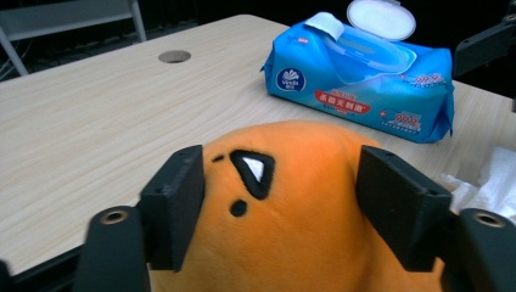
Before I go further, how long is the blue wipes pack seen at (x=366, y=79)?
19.3 cm
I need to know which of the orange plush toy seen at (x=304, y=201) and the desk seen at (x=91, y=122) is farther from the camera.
The desk
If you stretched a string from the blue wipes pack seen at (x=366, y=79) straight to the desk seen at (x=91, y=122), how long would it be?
29.4 cm
